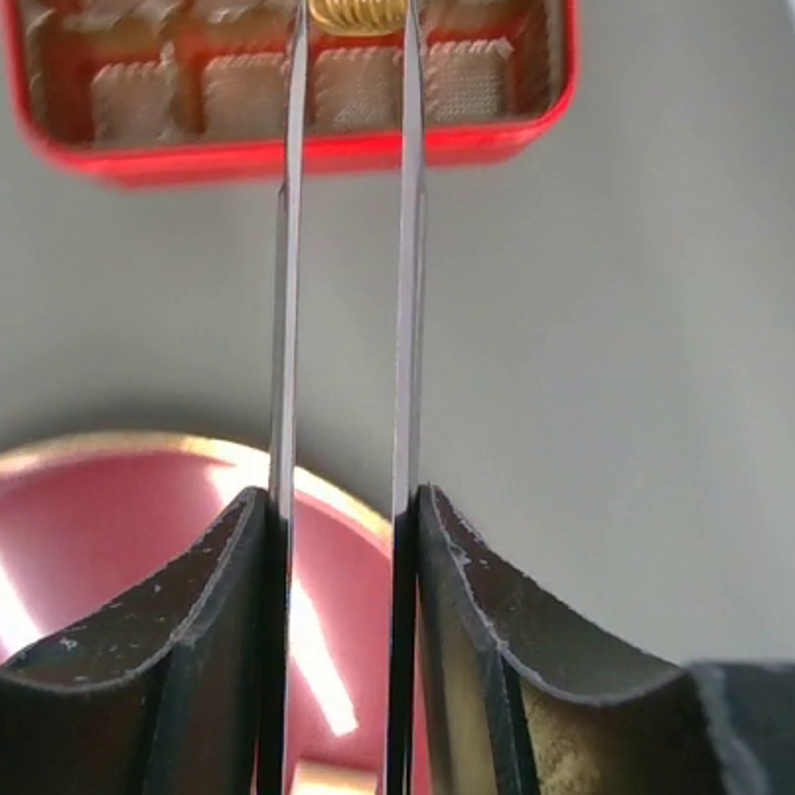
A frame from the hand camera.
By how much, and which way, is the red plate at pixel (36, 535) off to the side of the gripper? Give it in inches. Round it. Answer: It's 5 inches to the left.
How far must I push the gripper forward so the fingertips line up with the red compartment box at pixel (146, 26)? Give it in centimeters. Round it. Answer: I'd say 21 centimeters.
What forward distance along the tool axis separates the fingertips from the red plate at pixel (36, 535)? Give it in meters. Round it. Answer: The red plate at pixel (36, 535) is 0.08 meters ahead.
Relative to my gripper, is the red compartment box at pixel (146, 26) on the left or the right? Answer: Confirmed: left.
